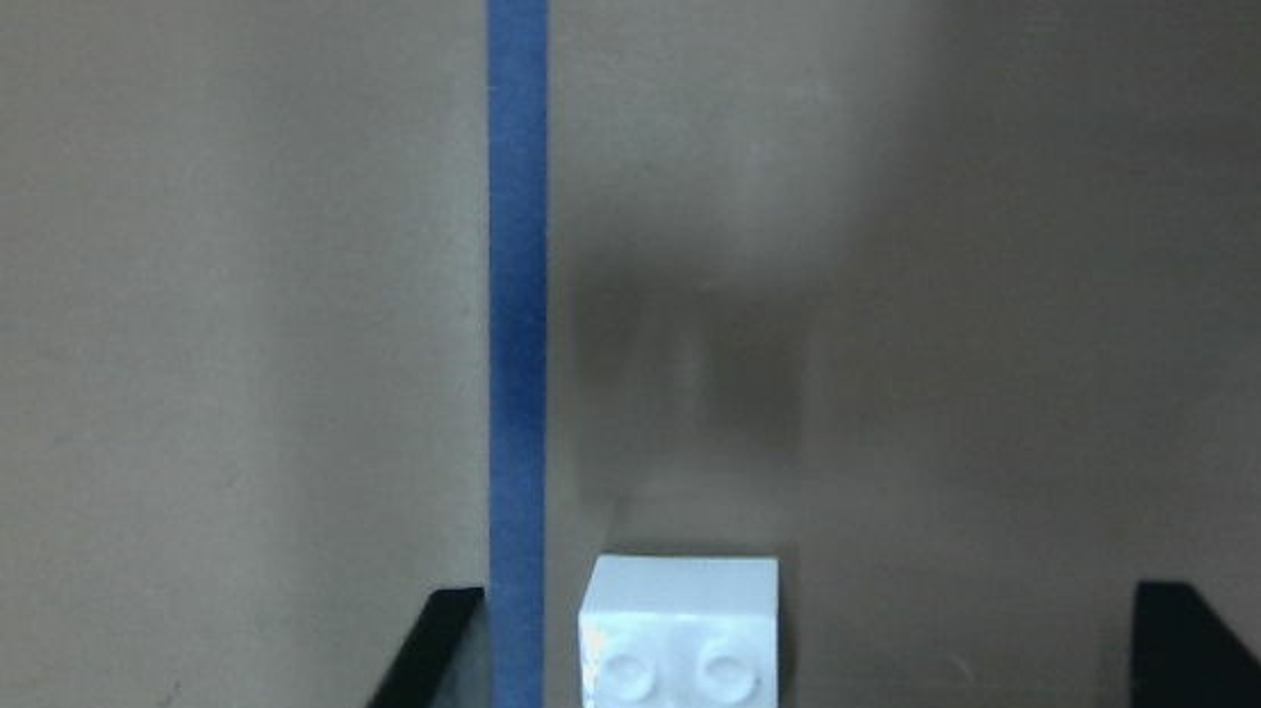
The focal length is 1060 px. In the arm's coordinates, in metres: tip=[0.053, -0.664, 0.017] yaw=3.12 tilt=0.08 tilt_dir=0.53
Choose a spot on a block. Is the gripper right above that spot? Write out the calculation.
Block: at (677, 661)
Where the gripper would land: (815, 521)
Gap right in the picture ~ -0.023 m
Gap up in the picture ~ -0.016 m
Picture right, in the arm's axes = (cos(yaw), sin(yaw)) = (cos(3.12), sin(3.12)) = (-1.000, 0.022)
Picture up, in the arm's axes = (-sin(yaw), cos(yaw)) = (-0.022, -1.000)
Move = gap right * picture right + gap up * picture up = -0.023 * (-1.000, 0.022) + (-0.016) * (-0.022, -1.000) = (0.023, 0.015) m
Target = tip + move = (0.053, -0.664) + (0.023, 0.015) = (0.076, -0.649) m
Distance to move = sqrt(0.023**2 + 0.015**2) = 0.027 m
Lined up (within 0.02 m)? 0.027 >= 0.02, so no
